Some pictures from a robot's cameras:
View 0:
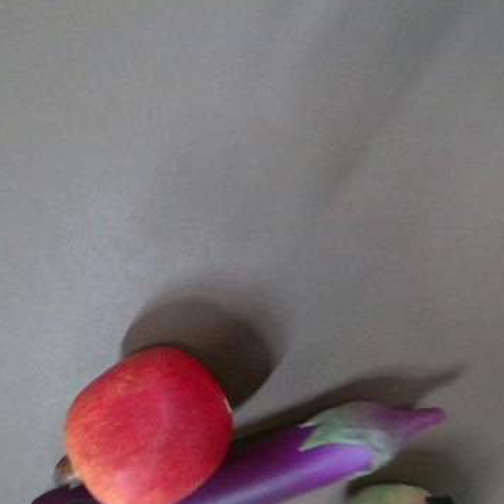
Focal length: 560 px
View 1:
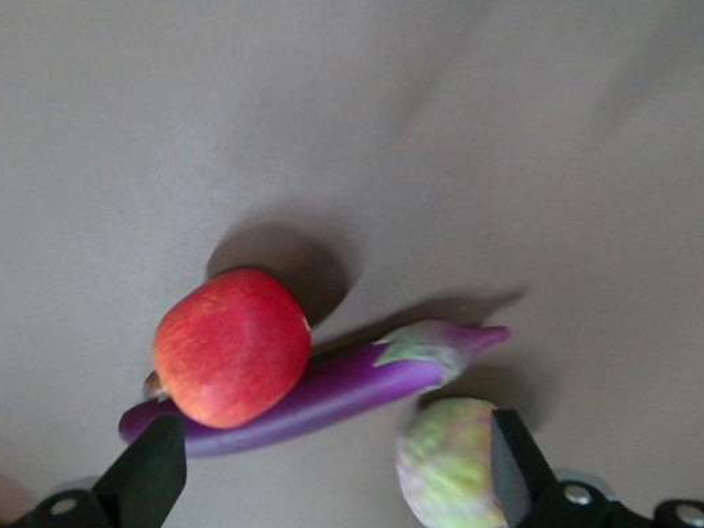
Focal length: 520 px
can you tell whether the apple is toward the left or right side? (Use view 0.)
left
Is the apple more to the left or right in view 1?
left
